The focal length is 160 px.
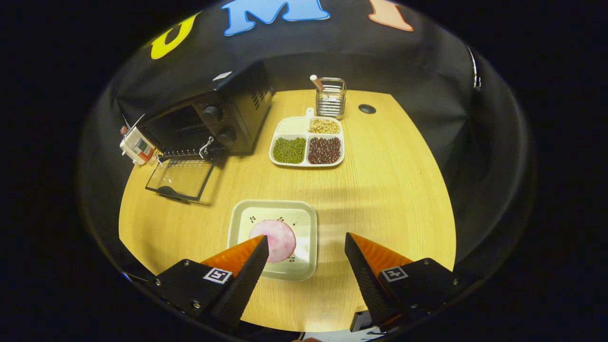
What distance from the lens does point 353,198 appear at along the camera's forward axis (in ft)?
0.895

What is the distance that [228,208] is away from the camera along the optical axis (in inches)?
10.89

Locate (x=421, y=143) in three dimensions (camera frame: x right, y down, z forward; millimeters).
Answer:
(332, -100, 337)

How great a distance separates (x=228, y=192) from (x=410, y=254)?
0.395 m

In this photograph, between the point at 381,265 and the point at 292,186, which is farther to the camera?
the point at 292,186

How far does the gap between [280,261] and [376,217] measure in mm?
192

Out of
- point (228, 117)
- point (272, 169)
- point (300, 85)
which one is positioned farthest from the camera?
point (300, 85)

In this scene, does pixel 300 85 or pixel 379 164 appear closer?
pixel 379 164

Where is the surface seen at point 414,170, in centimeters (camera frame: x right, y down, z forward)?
(25.7, -1.1, 29.3)

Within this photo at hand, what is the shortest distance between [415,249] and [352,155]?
0.268m

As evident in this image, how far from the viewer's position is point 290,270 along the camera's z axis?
0.209 meters

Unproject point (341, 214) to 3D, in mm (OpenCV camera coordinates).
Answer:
(64, 81, 258)

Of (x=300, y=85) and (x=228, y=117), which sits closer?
(x=228, y=117)

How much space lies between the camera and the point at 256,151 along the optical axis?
0.358 meters

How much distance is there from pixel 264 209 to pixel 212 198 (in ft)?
0.429

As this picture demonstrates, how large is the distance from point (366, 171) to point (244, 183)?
0.261m

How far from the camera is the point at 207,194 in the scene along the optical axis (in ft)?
0.977

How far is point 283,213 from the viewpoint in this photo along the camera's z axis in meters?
0.270

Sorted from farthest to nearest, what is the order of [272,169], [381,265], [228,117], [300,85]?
[300,85], [272,169], [228,117], [381,265]

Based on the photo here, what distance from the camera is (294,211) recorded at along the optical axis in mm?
270

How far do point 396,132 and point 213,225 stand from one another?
52.8 cm

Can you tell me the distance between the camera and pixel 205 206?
280 mm

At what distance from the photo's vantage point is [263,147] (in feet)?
1.198
